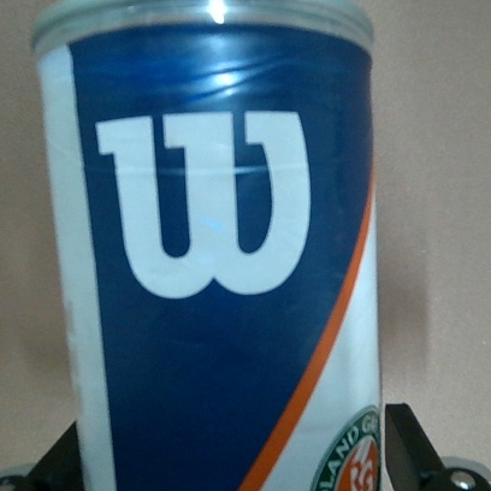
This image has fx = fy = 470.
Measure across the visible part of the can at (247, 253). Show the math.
Actual span ≈ 6.8 cm
Opposite edges: (59, 258), (374, 251)
Span in pixels = sqrt((374 - 59)^2 + (258 - 251)^2) = 315 px
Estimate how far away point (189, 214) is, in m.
0.089
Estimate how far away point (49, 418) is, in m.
0.156
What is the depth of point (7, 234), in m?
0.149
